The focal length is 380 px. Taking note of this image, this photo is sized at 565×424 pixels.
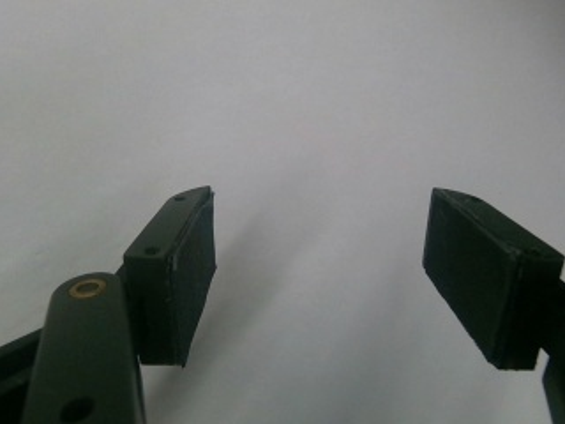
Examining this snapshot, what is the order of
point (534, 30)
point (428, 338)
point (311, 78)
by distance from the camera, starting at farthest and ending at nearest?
point (534, 30)
point (311, 78)
point (428, 338)

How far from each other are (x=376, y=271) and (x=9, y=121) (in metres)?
0.15

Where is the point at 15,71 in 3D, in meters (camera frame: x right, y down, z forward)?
(-0.101, -0.053, 0.143)

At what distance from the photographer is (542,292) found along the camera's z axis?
0.231ft

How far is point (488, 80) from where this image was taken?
19.7 cm

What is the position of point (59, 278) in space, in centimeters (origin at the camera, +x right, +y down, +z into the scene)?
(-7.4, 2.2, 12.6)

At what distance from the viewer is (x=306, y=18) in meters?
0.18

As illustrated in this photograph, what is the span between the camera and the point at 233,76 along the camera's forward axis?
164 millimetres

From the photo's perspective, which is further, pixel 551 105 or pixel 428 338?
pixel 551 105

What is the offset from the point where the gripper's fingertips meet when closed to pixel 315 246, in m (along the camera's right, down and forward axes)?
(0.003, 0.011, 0.038)

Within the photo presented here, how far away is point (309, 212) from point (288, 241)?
1.5 centimetres

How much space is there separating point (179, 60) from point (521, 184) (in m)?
0.17

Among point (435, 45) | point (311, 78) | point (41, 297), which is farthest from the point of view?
point (435, 45)

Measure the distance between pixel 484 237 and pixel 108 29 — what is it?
0.16 metres

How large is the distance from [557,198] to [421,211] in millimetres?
76

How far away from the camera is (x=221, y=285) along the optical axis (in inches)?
5.38

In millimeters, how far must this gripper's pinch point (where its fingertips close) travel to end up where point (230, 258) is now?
44

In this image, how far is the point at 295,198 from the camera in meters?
0.15

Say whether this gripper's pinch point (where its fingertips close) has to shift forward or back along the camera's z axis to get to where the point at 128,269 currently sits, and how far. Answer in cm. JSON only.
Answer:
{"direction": "back", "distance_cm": 4.1}

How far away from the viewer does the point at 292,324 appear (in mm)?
138

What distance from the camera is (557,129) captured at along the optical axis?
19.8 centimetres

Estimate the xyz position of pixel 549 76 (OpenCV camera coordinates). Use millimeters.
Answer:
(147, -74, 208)

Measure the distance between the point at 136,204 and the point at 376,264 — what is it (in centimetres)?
9.5

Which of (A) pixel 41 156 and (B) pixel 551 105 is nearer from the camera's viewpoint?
(A) pixel 41 156

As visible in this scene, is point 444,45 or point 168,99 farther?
point 444,45

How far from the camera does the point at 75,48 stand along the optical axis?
152 mm

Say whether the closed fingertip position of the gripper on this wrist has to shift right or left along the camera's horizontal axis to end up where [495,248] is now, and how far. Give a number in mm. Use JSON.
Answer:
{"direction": "right", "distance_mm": 32}
